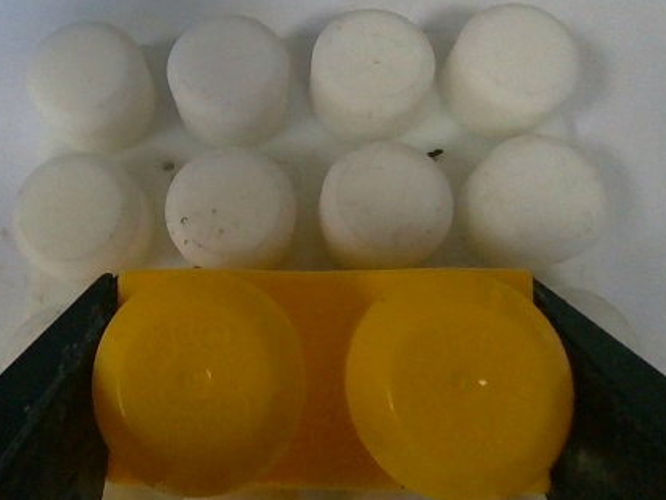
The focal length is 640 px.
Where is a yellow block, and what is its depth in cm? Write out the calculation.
Location: (422, 381)
Edges: (94, 387), (571, 387)
Size in the image = 571 - 94 = 477 px
Real size ≈ 5.6 cm
Depth = focal length · real size / size in the image = 640 · 5.6 / 477 = 7.5 cm
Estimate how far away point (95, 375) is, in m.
0.078
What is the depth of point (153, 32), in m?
0.165
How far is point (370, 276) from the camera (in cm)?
8.9
